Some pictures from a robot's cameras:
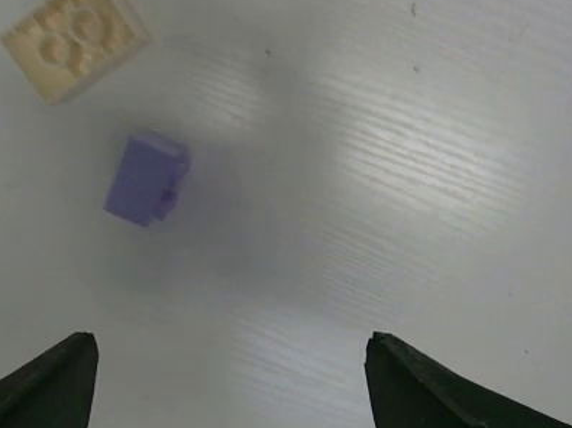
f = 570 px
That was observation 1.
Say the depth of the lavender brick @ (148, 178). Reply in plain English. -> The photo places the lavender brick @ (148, 178) at a depth of 220 mm.
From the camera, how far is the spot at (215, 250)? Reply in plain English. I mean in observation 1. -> Measured from the camera, the spot at (215, 250) is 257 mm away.
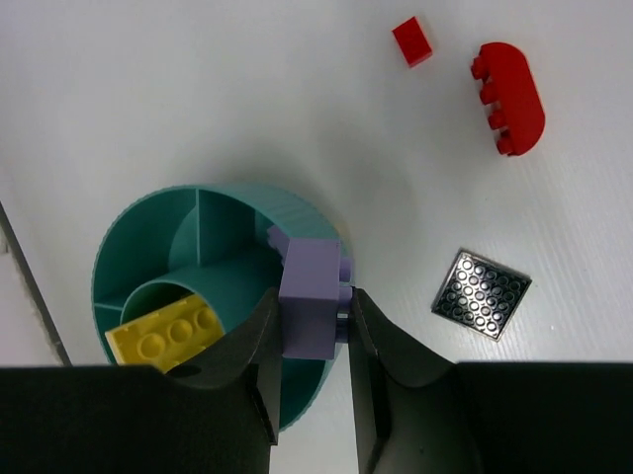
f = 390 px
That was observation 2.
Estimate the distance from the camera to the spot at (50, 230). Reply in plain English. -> The distance between the lens and the spot at (50, 230) is 352 mm.
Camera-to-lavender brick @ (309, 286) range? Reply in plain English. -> From the lens, the lavender brick @ (309, 286) is about 130 mm away.
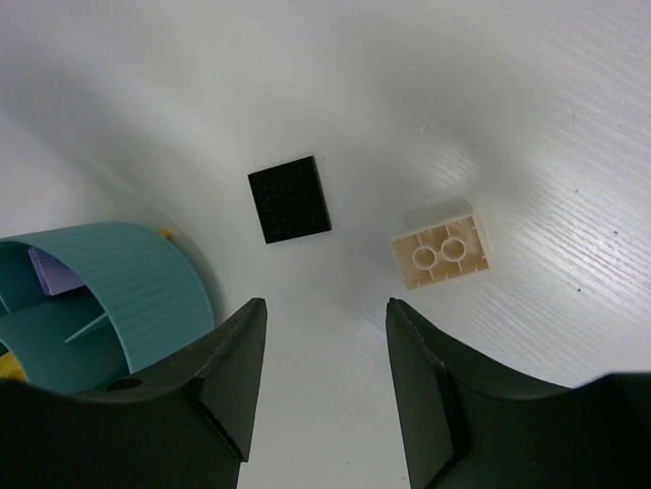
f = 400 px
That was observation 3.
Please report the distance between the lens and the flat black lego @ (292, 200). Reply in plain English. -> Seen from the camera, the flat black lego @ (292, 200) lies at a depth of 259 mm.
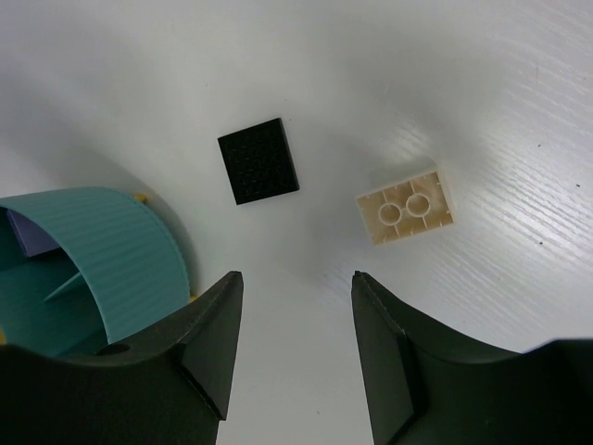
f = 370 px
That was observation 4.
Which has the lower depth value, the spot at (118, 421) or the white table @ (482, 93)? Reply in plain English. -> Looking at the spot at (118, 421) and the white table @ (482, 93), what sits nearer the lens is the spot at (118, 421).
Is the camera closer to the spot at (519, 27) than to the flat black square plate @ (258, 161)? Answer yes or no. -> Yes
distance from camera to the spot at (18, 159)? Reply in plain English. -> Looking through the camera, the spot at (18, 159) is about 322 mm away.
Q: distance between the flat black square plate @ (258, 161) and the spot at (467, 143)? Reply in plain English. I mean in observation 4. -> The Euclidean distance from the flat black square plate @ (258, 161) to the spot at (467, 143) measures 128 mm.
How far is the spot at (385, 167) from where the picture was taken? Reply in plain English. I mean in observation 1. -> The spot at (385, 167) lies at roughly 250 mm from the camera.
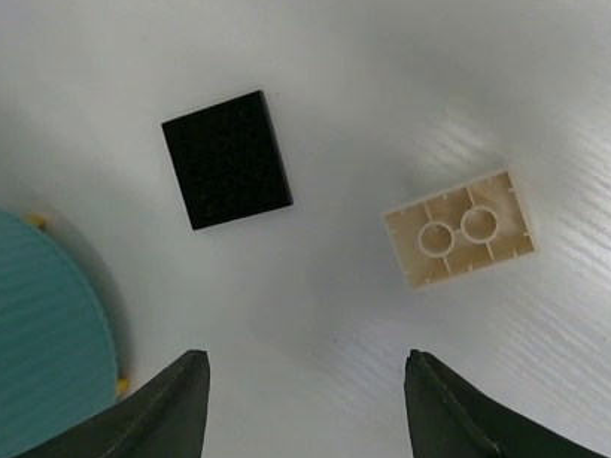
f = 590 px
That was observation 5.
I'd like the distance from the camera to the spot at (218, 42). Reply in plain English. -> The distance from the camera to the spot at (218, 42) is 246 mm.
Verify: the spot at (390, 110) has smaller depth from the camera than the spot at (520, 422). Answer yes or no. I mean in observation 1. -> No
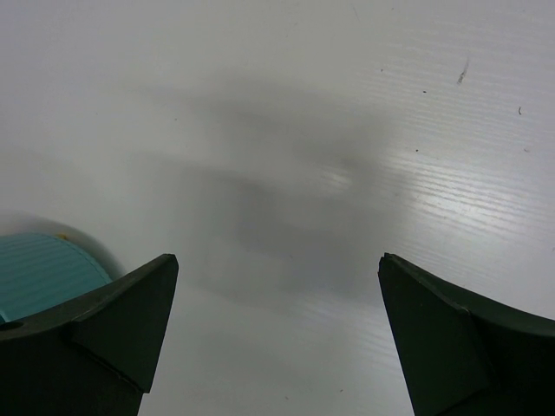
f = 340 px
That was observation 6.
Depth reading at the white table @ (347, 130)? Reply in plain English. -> The white table @ (347, 130) appears at a camera distance of 216 mm.
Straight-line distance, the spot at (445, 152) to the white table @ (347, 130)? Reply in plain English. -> Going straight from the spot at (445, 152) to the white table @ (347, 130) covers 61 mm.
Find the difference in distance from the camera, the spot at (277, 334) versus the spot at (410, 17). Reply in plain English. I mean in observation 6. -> The difference in camera distance, the spot at (277, 334) minus the spot at (410, 17), is 45 mm.
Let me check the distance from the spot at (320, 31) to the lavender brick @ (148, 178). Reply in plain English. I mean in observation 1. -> The real-world distance between the spot at (320, 31) and the lavender brick @ (148, 178) is approximately 91 mm.
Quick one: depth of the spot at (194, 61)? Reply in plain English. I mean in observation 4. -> Relative to the camera, the spot at (194, 61) sits at a depth of 244 mm.
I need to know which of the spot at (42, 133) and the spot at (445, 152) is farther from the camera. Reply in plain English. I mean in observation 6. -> For the spot at (42, 133) versus the spot at (445, 152), the deeper object is the spot at (42, 133).
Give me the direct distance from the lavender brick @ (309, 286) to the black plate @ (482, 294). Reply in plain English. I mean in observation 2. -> The distance from the lavender brick @ (309, 286) to the black plate @ (482, 294) is 171 mm.
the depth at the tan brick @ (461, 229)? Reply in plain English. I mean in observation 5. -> The tan brick @ (461, 229) lies at roughly 207 mm from the camera.
